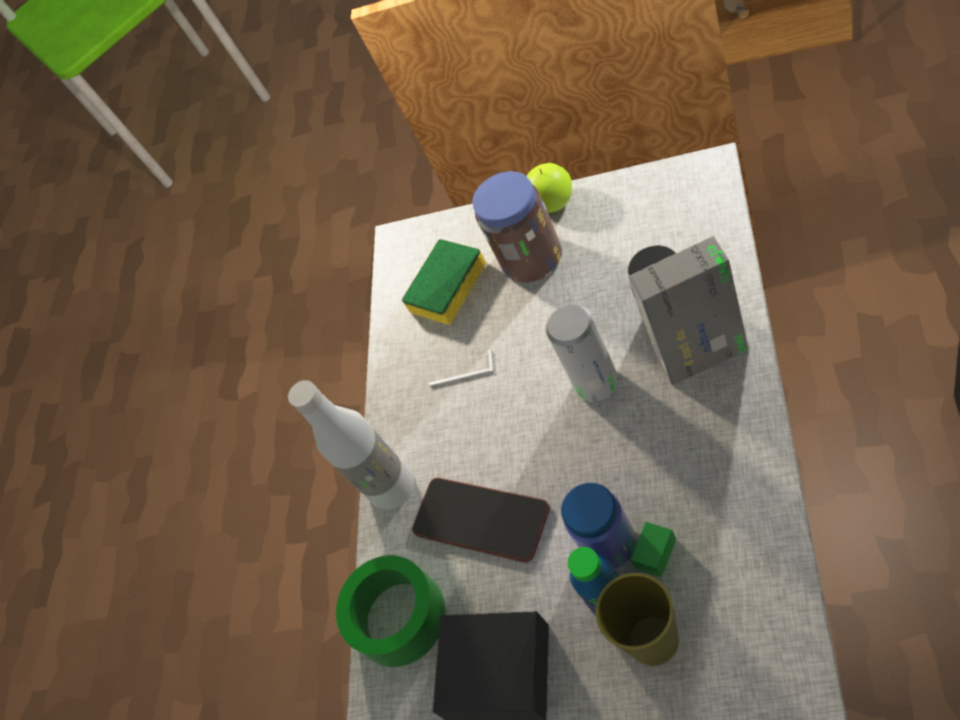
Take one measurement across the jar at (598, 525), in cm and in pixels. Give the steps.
Real size ≈ 5.7 cm
Edge pixels: (575, 541), (622, 510)
Apparent size = √((622 − 575)² + (541 − 510)²) = 56 px
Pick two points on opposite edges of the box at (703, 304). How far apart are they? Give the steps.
Real size ≈ 10.0 cm
Edge pixels: (648, 331), (735, 290)
Apparent size = √((735 − 648)² + (331 − 290)²) = 96 px
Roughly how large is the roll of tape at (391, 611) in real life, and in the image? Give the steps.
Real size ≈ 11.7 cm
Edge pixels: (347, 580), (435, 641)
Apparent size = √((435 − 347)² + (641 − 580)²) = 107 px
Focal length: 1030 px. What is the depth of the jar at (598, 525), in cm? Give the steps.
Distance = focal length × real size ÷ apparent size = 1030 × 5.7 ÷ 56 = 104.8 cm
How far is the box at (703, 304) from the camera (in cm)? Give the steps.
Distance = focal length × real size ÷ apparent size = 1030 × 10.0 ÷ 96 = 107.3 cm
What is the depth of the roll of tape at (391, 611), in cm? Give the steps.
Distance = focal length × real size ÷ apparent size = 1030 × 11.7 ÷ 107 = 112.6 cm
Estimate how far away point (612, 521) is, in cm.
100.9
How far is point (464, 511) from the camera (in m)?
1.17
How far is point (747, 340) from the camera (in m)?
1.17
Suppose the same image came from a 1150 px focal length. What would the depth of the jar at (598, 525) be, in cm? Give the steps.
Distance = focal length × real size ÷ apparent size = 1150 × 5.7 ÷ 56 = 117.1 cm
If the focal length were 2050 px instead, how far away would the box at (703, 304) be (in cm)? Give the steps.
Distance = focal length × real size ÷ apparent size = 2050 × 10.0 ÷ 96 = 213.5 cm
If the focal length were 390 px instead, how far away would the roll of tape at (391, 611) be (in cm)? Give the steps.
Distance = focal length × real size ÷ apparent size = 390 × 11.7 ÷ 107 = 42.6 cm
